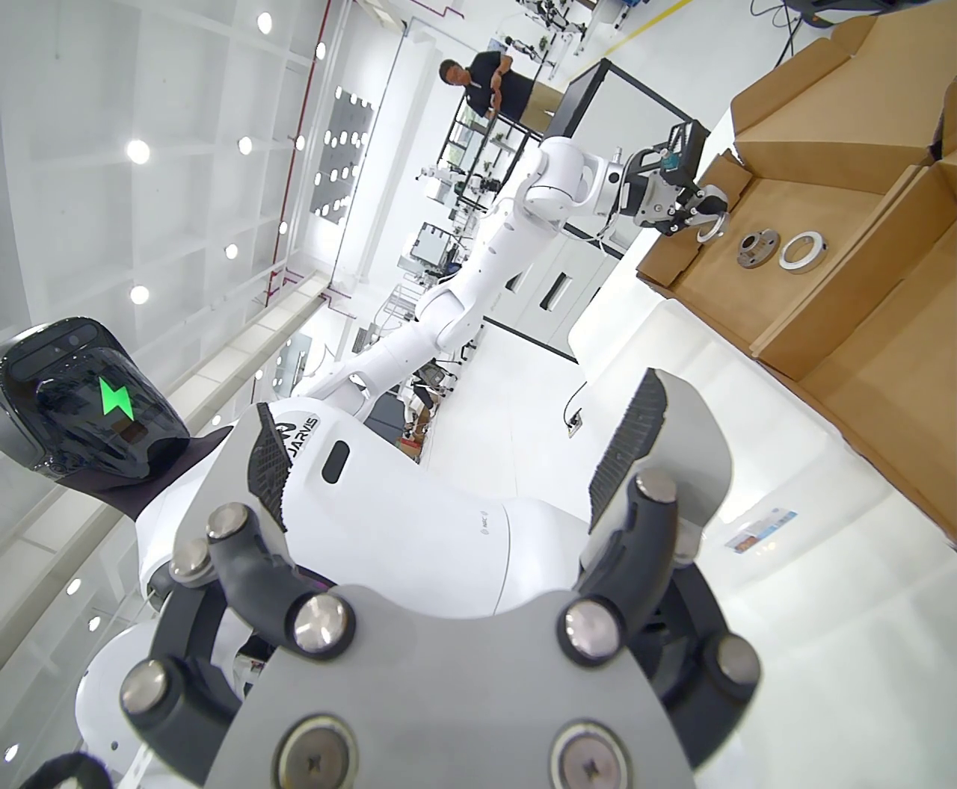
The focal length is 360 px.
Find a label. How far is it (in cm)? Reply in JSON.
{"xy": [775, 518], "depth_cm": 32.8}
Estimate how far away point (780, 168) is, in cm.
44.3
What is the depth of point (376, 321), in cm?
660.5
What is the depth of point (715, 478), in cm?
7.7
